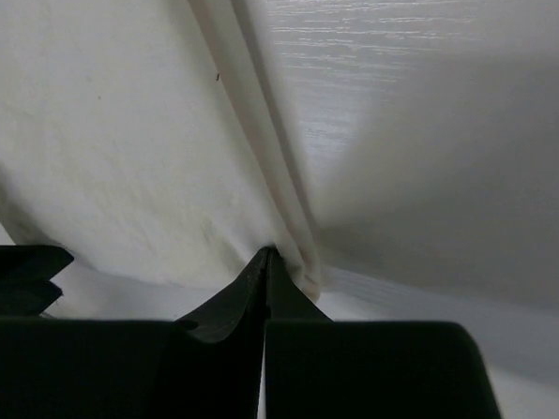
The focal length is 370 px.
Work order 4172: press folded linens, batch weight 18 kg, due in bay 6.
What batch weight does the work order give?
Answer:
18 kg
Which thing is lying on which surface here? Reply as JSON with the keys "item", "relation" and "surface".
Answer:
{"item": "cloth", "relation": "on", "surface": "white tabletop"}
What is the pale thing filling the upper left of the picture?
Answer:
A piece of cream-coloured fabric
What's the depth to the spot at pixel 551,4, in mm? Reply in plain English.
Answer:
The depth is 67 mm.
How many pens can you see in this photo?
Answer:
None
